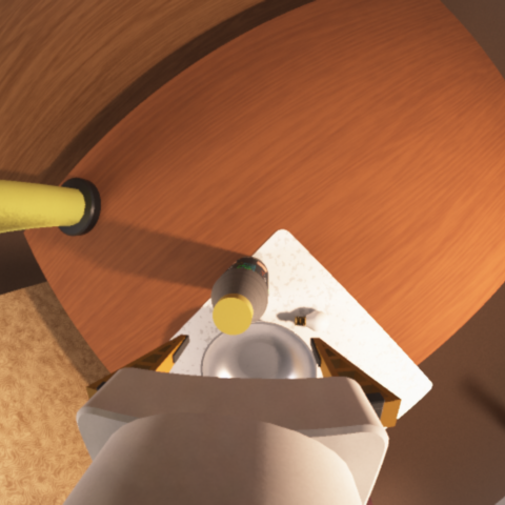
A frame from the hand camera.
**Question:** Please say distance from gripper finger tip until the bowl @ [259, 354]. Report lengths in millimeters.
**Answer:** 236

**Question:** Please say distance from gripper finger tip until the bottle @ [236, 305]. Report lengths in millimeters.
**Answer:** 48

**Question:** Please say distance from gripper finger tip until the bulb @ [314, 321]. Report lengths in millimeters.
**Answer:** 205

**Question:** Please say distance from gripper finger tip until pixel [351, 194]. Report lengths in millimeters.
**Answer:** 269

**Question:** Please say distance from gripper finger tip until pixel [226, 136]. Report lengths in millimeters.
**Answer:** 289

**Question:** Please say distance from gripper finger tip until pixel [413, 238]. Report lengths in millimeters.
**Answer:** 311

